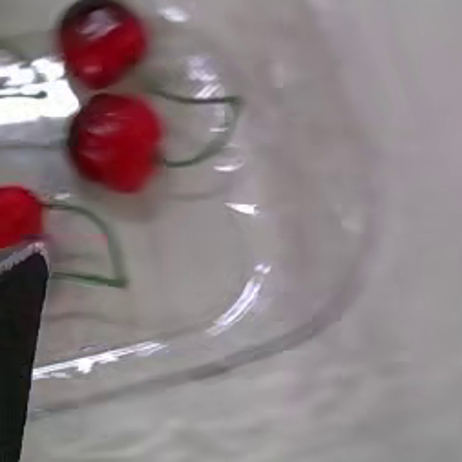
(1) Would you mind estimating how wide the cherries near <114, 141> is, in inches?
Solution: 1.2 inches.
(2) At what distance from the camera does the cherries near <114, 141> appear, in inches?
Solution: 9.2 inches.
